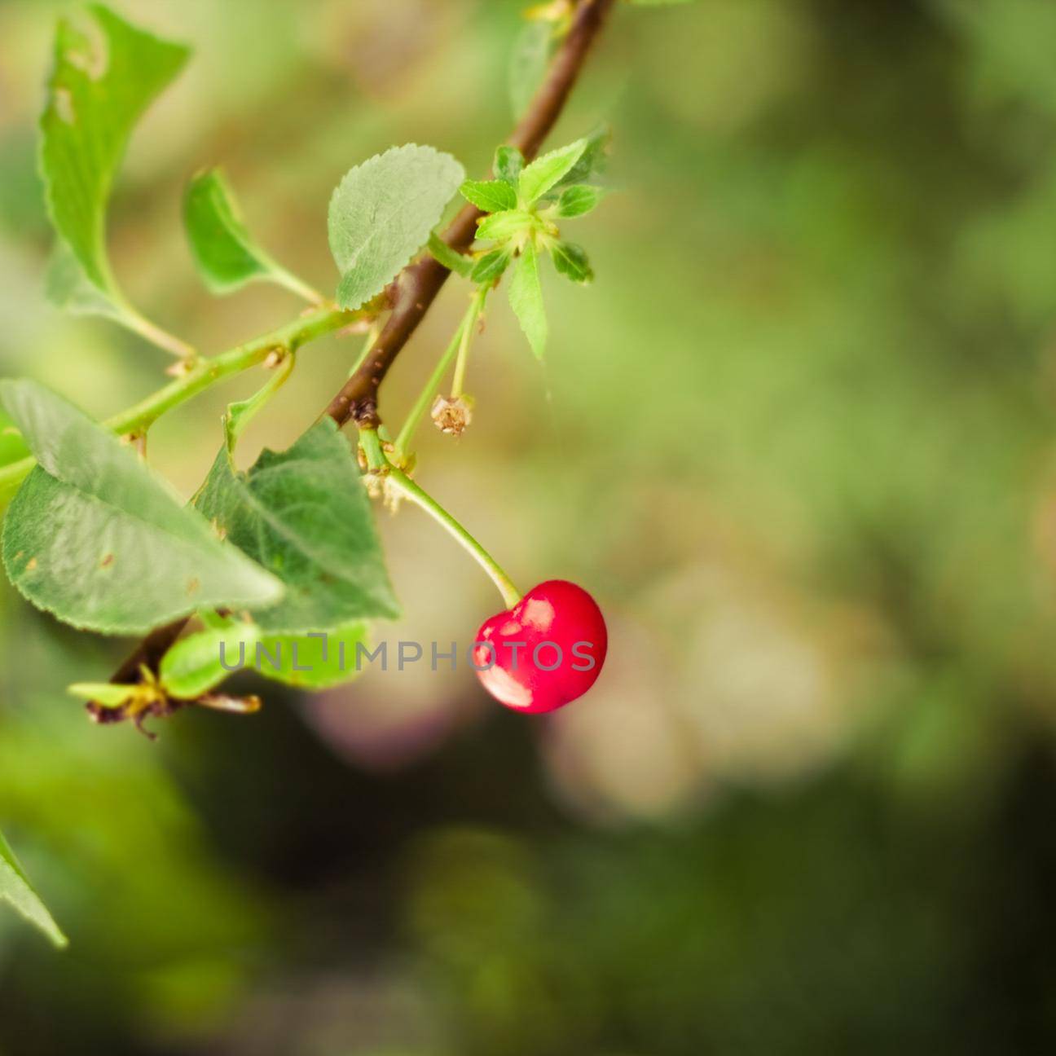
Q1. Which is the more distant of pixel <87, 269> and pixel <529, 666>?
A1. pixel <87, 269>

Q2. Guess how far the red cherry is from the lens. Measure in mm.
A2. approx. 197 mm

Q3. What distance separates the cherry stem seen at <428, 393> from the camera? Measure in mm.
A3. approx. 187 mm

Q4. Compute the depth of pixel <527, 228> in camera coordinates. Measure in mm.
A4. approx. 180 mm

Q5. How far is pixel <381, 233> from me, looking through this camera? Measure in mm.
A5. approx. 176 mm

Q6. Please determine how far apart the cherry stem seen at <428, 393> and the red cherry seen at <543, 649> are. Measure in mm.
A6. approx. 35 mm

